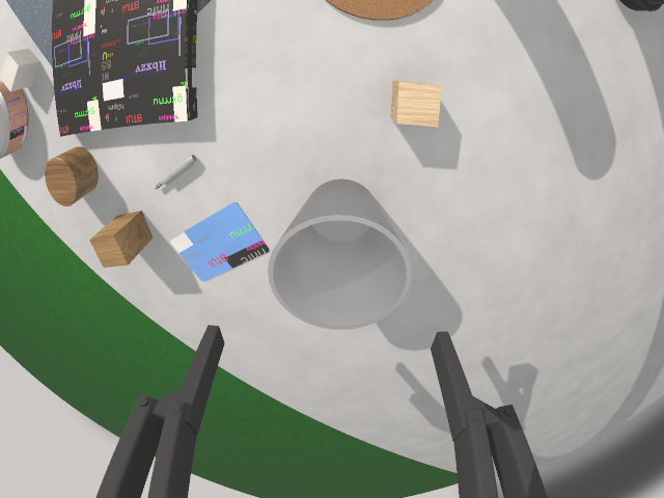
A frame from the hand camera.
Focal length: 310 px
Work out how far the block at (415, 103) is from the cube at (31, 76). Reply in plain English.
14.1 inches or so.

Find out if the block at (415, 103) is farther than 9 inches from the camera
no

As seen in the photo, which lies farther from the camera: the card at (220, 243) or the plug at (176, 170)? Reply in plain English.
My answer is the card.

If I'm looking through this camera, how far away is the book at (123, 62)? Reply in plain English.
6.4 inches.

